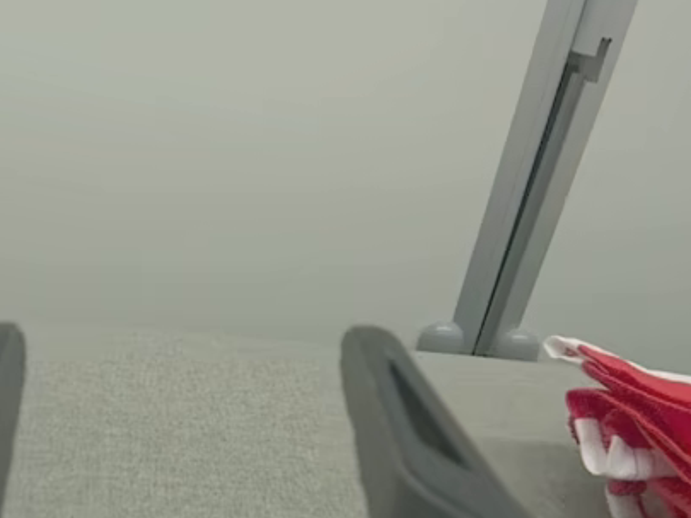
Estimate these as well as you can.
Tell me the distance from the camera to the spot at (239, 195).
~28.1 inches
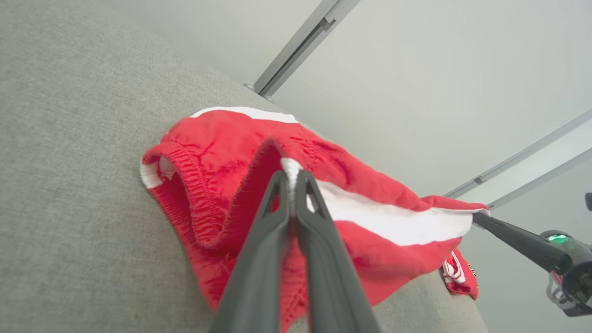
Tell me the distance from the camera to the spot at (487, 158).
~45.6 inches
